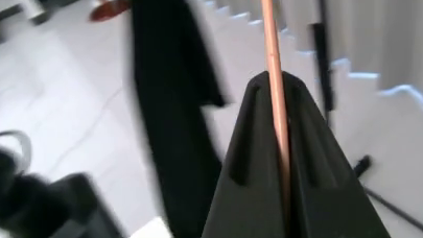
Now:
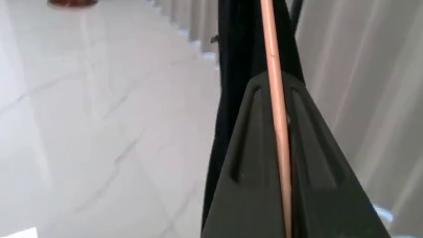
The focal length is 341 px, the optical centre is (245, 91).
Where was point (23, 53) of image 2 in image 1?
[89, 72]
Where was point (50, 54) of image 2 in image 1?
[110, 64]
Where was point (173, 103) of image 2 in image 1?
[231, 67]
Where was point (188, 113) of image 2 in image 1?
[247, 71]
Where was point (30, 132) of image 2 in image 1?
[122, 133]
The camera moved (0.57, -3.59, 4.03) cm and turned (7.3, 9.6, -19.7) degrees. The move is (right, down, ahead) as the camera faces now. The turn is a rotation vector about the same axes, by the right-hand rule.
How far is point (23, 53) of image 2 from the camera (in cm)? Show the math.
In image 1: (89, 72)
Lens distortion: small
Corrected for the turn = (89, 72) rotated by (-7.3, -9.6, 19.7) degrees = (26, 49)
Shift in y = 49 − 53 = -4 px, too small to triangulate
Depth by eye ≈ 212.4 cm
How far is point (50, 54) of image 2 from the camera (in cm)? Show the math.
In image 1: (110, 64)
Lens distortion: small
Corrected for the turn = (110, 64) rotated by (-7.3, -9.6, 19.7) degrees = (53, 49)
Shift in y = 49 − 54 = -5 px, too small to triangulate
Depth by eye ≈ 216.3 cm
